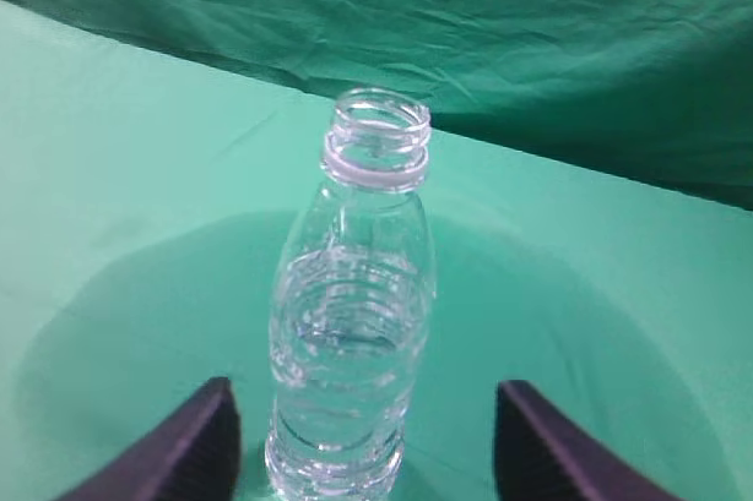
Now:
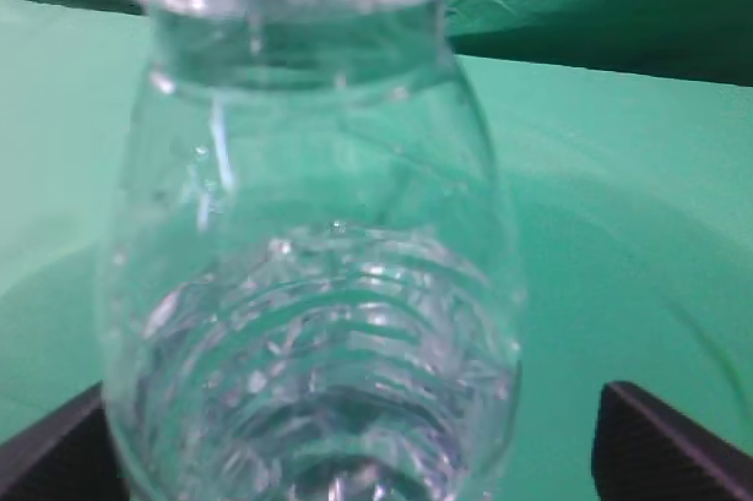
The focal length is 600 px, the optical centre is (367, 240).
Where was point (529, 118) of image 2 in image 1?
[476, 186]
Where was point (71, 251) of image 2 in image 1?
[146, 244]
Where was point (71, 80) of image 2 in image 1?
[130, 109]
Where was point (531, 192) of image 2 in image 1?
[469, 240]
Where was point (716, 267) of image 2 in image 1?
[579, 304]
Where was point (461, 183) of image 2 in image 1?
[422, 228]
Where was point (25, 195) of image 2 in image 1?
[106, 199]
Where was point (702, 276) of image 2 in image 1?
[568, 308]
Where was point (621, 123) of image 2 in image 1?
[539, 198]
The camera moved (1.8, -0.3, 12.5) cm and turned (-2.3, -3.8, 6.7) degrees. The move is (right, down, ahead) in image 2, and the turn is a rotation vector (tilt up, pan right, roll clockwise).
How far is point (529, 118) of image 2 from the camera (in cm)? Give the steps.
In image 1: (476, 186)
Lens distortion: small
With the camera's turn undone = (476, 186) rotated by (2.3, 3.8, -6.7) degrees = (510, 146)
Disparity in y = 146 - 118 = 28 px
Pixels from centre = 146 - 240 = -94 px
Depth = (focal length * move down - pixels from centre * move ahead) / disparity = (600 * (-0.3) - (-94) * 12.5) / 28 = (-180 - (-1175)) / 28 = 995 / 28 = 35.5 cm
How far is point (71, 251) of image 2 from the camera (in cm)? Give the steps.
In image 1: (146, 244)
Lens distortion: small
With the camera's turn undone = (146, 244) rotated by (2.3, 3.8, -6.7) degrees = (191, 243)
Disparity in x = 191 - 71 = 120 px
Pixels from centre = 191 - 367 = -176 px
Depth = (focal length * move right - pixels from centre * move ahead) / disparity = (600 * 1.8 - (-176) * 12.5) / 120 = (1080 - (-2200)) / 120 = 3280 / 120 = 27.3 cm
